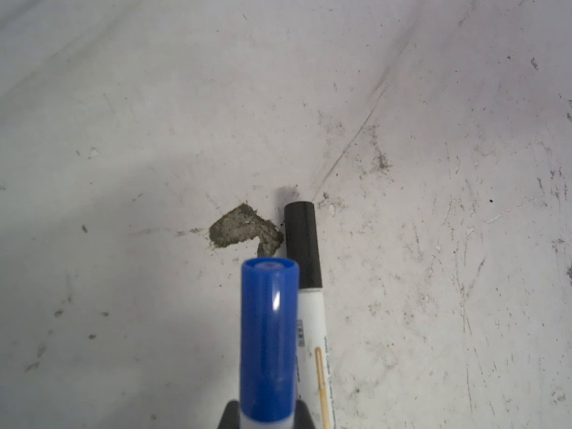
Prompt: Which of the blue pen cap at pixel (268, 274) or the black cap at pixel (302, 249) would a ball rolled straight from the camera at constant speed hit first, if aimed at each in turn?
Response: the blue pen cap

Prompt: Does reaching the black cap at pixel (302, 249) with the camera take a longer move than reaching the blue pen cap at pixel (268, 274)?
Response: yes

